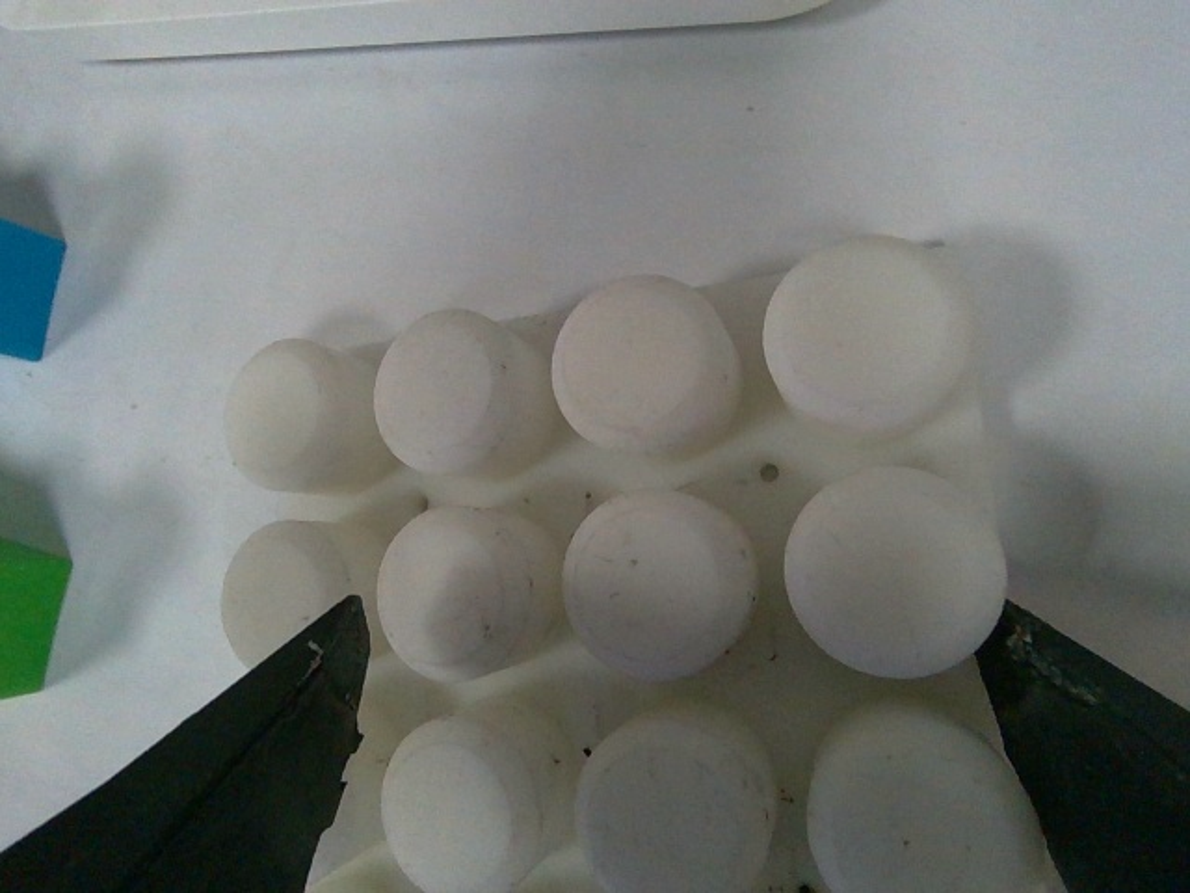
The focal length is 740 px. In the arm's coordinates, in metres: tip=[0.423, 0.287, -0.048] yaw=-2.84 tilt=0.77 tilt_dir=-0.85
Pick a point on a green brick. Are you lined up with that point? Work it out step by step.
Green brick: at (34, 577)
Spot straight below the gripper: (653, 621)
Offset right in the picture ≈ -0.152 m
Offset up in the picture ≈ 0.003 m
Picture right, in the arm's axes = (cos(yaw), sin(yaw)) = (cos(-2.84), sin(-2.84)) = (-0.955, -0.297)
Picture up, in the arm's axes = (-sin(yaw), cos(yaw)) = (0.297, -0.955)
Move = offset right × picture right + offset up × picture up = -0.152 × (-0.955, -0.297) + 0.003 × (0.297, -0.955) = (0.146, 0.042) m
Target = tip + move = (0.423, 0.287) + (0.146, 0.042) = (0.569, 0.329) m
Distance to move = √(0.146² + 0.042²) = 0.152 m
Lined up (within 0.02 m)? 0.152 ≥ 0.02, so no
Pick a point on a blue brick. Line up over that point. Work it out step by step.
Blue brick: at (30, 255)
Spot straight below the gripper: (653, 621)
Offset right in the picture ≈ -0.162 m
Offset up in the picture ≈ 0.082 m
Picture right, in the arm's axes = (cos(yaw), sin(yaw)) = (cos(-2.84), sin(-2.84)) = (-0.955, -0.297)
Picture up, in the arm's axes = (-sin(yaw), cos(yaw)) = (0.297, -0.955)
Move = offset right × picture right + offset up × picture up = -0.162 × (-0.955, -0.297) + 0.082 × (0.297, -0.955) = (0.179, -0.030) m
Target = tip + move = (0.423, 0.287) + (0.179, -0.030) = (0.602, 0.257) m
Distance to move = √(0.179² + (-0.030)²) = 0.181 m
Lined up before moving (within 0.02 m)? 0.181 ≥ 0.02, so no
